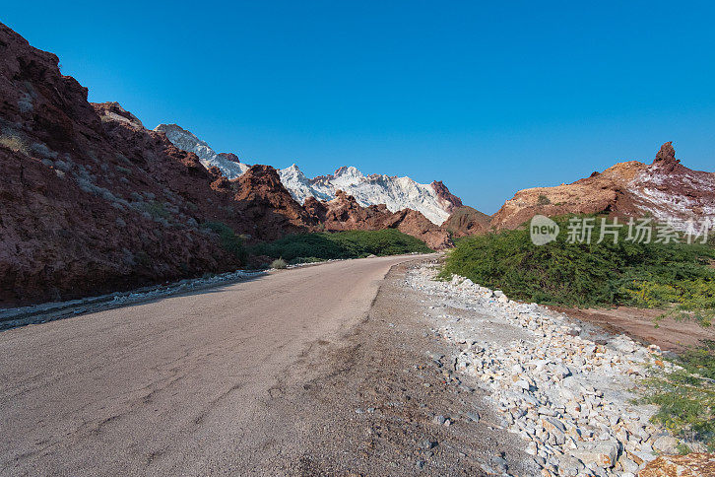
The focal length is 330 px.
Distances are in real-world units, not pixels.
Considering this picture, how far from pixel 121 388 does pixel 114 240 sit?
8356 mm

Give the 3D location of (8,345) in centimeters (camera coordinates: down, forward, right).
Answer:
(137, 425, -449)

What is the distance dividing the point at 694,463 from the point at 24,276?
1061 cm

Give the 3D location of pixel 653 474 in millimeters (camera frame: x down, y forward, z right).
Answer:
(1569, 2264, 1969)

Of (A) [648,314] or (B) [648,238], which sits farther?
(B) [648,238]

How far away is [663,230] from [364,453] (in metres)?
12.7

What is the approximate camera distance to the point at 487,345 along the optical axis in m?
5.10

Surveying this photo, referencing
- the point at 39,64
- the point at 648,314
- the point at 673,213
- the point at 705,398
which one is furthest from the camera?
the point at 673,213

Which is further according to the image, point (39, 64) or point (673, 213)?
point (673, 213)

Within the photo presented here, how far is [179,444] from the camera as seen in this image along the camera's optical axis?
241cm

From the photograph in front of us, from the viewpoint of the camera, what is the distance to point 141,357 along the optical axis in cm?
405

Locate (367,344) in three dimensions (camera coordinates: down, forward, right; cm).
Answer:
(159, 504, 15)

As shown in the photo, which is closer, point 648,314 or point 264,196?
point 648,314

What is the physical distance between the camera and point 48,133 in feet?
40.9

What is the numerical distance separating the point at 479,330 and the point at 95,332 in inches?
243

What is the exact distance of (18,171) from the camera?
330 inches

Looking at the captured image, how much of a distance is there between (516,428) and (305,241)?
28523mm

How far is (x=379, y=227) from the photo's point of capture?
52318 mm

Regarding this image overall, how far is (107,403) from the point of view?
2.93 meters

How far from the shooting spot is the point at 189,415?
281cm

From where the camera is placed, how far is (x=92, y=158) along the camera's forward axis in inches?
557

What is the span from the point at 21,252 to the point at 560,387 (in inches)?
408

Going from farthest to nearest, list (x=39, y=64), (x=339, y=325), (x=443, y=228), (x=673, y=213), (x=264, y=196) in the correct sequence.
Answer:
(x=443, y=228) > (x=264, y=196) > (x=673, y=213) > (x=39, y=64) > (x=339, y=325)
